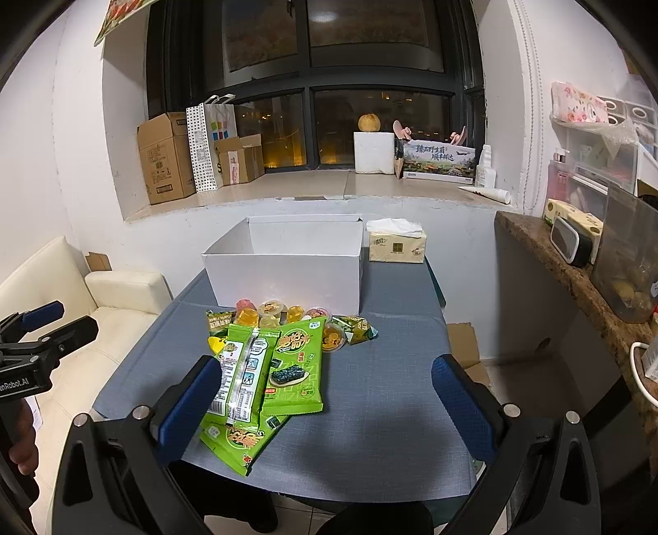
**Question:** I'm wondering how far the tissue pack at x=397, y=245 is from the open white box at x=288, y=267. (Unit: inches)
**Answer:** It's about 11.1 inches.

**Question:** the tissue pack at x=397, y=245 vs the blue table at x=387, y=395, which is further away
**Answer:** The tissue pack is further.

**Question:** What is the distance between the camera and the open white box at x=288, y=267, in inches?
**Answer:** Roughly 16.1 inches.

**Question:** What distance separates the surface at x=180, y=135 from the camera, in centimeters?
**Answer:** 78.6 centimeters.

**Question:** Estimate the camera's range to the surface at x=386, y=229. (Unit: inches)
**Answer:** 21.8 inches from the camera.

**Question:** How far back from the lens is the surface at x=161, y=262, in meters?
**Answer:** 0.879 meters or so.

